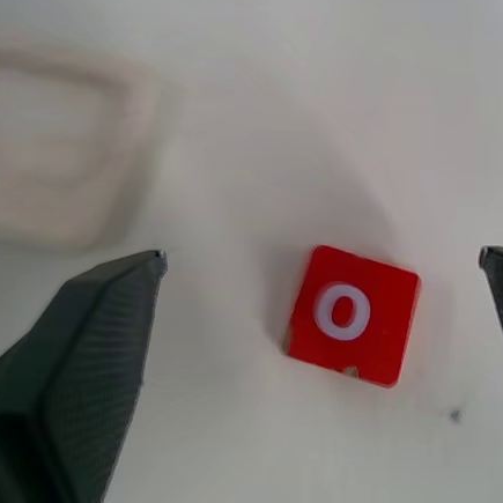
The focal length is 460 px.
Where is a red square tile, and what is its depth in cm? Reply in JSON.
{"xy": [350, 318], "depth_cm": 11.6}
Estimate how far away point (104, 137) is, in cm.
13.6
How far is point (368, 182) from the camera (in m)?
0.135
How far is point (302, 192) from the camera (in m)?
0.134
